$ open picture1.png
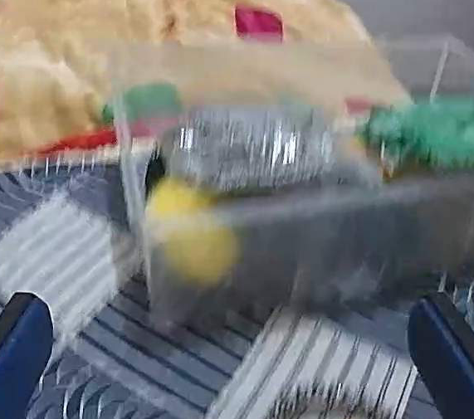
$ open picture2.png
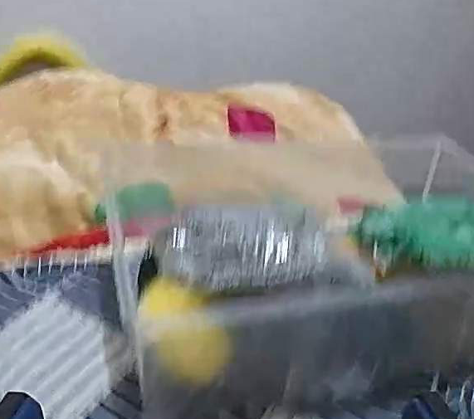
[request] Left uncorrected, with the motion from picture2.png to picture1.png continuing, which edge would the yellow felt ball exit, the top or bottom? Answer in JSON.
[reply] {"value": "top"}
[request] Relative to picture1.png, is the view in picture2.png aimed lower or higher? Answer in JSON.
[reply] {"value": "higher"}
